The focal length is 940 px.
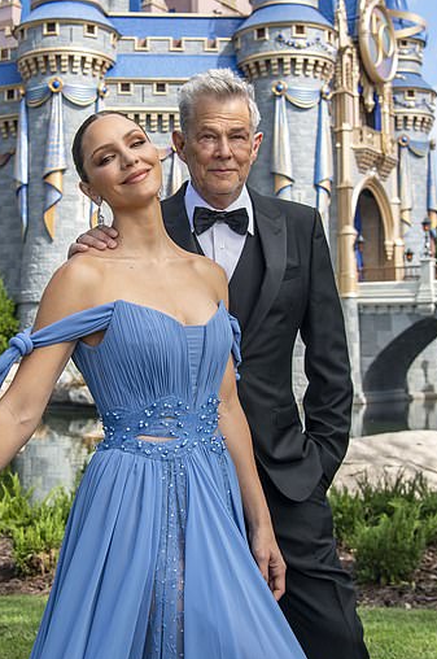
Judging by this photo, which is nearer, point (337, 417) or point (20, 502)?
point (337, 417)

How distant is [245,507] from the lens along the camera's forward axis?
2.60m

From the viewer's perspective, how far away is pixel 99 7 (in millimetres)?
27330

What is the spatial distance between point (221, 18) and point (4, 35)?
32.0 feet

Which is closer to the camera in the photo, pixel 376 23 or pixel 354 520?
pixel 354 520

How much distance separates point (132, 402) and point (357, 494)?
5226 millimetres

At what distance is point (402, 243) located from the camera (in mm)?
36487

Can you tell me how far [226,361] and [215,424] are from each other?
0.16m

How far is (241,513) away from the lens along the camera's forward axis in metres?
2.46

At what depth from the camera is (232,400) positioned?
2536mm

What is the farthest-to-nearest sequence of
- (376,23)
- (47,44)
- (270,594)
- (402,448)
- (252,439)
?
(376,23)
(47,44)
(402,448)
(252,439)
(270,594)

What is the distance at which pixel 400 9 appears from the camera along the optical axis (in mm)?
39283

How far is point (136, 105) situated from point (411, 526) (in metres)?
23.9

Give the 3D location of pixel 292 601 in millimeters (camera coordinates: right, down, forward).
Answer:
(211, 788, 2862)

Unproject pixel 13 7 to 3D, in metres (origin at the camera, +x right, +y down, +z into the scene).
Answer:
(-8.39, -13.22, 36.97)

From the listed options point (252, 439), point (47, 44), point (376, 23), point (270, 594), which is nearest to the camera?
point (270, 594)

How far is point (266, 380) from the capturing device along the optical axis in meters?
2.89

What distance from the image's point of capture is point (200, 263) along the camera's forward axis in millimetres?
2541

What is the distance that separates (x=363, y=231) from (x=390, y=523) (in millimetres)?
30875

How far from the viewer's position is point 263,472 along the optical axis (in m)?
2.85

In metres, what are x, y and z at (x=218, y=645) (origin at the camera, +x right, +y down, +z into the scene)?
(0.00, 0.69, 2.15)

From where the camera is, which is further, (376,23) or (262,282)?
(376,23)

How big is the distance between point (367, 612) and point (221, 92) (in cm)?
374
